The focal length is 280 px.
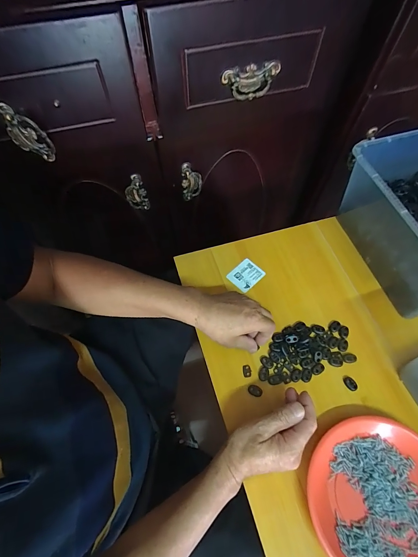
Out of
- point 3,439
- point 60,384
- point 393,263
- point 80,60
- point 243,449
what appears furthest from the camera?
point 393,263

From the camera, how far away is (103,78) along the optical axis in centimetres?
40.4

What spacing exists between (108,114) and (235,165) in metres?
0.269

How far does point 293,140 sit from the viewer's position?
0.610 metres

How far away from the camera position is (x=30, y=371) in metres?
0.250

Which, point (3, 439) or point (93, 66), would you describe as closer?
point (3, 439)

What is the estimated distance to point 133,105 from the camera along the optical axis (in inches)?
17.43

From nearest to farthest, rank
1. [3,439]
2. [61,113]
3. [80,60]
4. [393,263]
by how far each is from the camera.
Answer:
[3,439] < [80,60] < [61,113] < [393,263]

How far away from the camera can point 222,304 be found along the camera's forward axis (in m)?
0.404

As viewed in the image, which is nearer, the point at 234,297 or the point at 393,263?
the point at 234,297

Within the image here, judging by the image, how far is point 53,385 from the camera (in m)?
0.272

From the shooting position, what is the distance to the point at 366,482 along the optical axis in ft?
1.145

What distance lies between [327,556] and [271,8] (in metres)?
0.679

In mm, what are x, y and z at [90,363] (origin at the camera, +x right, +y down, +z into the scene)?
(-175, 128, 402)

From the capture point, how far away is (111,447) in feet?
1.049

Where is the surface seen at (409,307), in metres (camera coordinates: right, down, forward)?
(0.327, 0.051, 0.454)

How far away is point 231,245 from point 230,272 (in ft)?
0.208

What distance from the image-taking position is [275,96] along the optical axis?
49.4cm

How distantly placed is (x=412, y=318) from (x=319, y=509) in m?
0.350

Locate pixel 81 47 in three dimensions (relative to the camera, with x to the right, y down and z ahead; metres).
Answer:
(-0.152, -0.270, 0.364)

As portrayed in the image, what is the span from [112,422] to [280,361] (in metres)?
0.263

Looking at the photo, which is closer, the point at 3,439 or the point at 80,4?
the point at 3,439

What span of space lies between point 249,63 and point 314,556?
2.177ft
